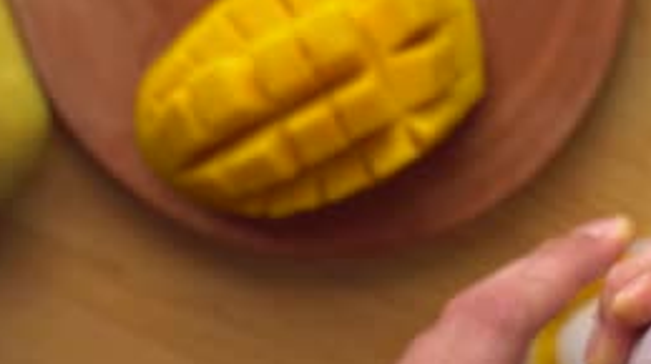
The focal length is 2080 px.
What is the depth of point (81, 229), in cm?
68.2
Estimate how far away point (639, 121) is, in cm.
67.3
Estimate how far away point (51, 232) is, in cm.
68.2
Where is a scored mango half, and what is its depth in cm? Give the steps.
Position in the image: (312, 81)
Edges: (144, 156), (473, 6)
Span in pixels = sqrt((473 - 144)^2 + (156 - 6)^2) = 362 px
Physical span: about 11.3 cm
Depth = focal length * physical span / span in pixels = 2080 * 11.3 / 362 = 64.9 cm
